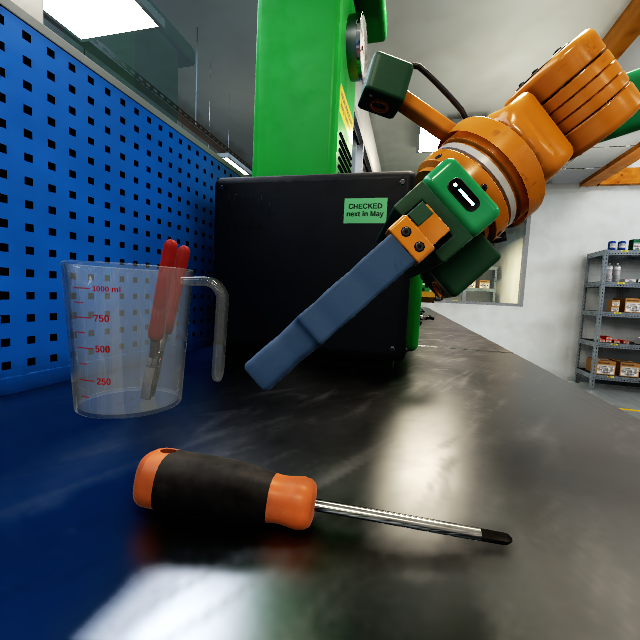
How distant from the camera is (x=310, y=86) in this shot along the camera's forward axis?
686 millimetres

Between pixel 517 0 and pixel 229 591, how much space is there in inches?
108.97

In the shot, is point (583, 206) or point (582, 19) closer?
point (582, 19)

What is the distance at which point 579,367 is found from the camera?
15.542ft

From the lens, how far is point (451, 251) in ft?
0.568

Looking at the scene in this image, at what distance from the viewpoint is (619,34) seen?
6.382 feet

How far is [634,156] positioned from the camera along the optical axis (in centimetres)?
361.1

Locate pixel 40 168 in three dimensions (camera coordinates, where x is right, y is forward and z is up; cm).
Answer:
(-31.9, 39.7, 17.3)

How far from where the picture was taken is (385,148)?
12.632 ft

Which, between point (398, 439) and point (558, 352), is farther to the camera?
point (558, 352)

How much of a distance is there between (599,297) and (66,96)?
5325 millimetres

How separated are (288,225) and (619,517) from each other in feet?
1.758

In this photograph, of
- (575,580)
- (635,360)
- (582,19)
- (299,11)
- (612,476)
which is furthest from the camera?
(635,360)

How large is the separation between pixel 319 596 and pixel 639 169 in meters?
6.161

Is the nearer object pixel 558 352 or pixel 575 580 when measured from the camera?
pixel 575 580

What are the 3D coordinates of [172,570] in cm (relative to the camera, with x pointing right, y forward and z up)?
(-6.6, 15.6, -11.2)

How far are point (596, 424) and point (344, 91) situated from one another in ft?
2.408

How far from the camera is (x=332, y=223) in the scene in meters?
0.581

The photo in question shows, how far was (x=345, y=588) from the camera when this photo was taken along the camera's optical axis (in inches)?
5.94

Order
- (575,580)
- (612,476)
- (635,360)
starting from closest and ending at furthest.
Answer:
(575,580), (612,476), (635,360)

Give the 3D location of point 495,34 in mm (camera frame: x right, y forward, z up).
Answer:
(1076, 2133, 1750)

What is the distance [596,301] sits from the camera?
4.641 m

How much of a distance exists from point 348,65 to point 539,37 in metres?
2.254
